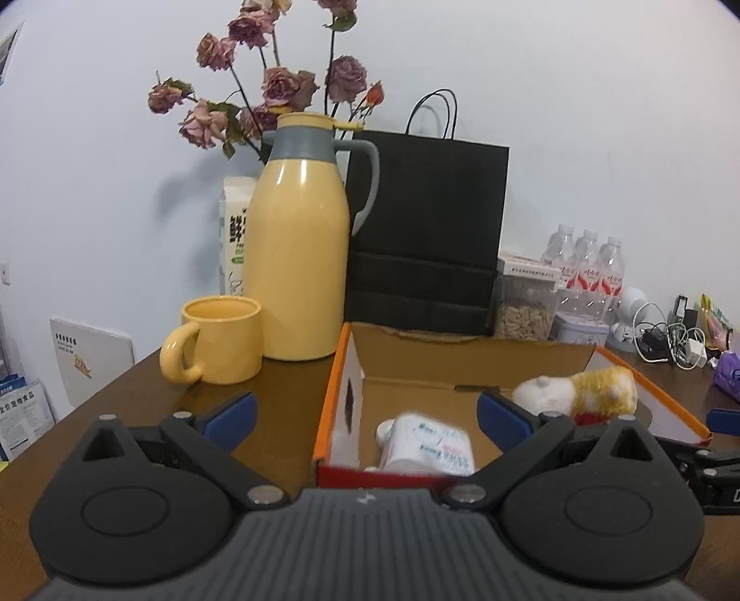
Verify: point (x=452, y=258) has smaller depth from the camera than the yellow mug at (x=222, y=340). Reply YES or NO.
NO
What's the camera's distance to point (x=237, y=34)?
33.1 centimetres
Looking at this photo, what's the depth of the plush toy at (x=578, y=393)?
29.7 centimetres
